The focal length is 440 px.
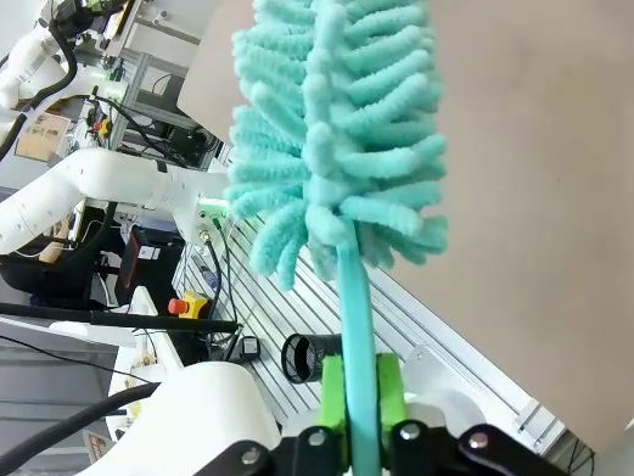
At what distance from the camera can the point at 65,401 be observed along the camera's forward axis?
11.048ft

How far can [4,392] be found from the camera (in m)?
3.016

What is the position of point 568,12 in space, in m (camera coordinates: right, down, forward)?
(0.267, -0.241, 0.373)

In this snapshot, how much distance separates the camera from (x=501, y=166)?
428 millimetres

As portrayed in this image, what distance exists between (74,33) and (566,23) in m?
0.957

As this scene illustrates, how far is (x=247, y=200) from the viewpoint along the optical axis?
5.43 inches

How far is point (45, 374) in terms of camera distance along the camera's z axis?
3.416 metres

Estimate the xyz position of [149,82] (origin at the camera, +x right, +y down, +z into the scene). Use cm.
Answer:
(-99.0, -93.9, 240.4)

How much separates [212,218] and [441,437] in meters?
0.988

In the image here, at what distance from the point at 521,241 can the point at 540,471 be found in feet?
1.182

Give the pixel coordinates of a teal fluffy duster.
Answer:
[337, 118]

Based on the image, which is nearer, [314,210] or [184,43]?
[314,210]

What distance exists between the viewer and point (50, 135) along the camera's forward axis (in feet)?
10.305

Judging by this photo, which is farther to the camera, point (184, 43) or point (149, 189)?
point (184, 43)

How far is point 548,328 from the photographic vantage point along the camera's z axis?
0.368 m

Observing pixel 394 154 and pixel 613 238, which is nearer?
pixel 394 154

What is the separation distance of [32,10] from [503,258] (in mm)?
5644

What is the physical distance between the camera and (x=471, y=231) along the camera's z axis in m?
0.447
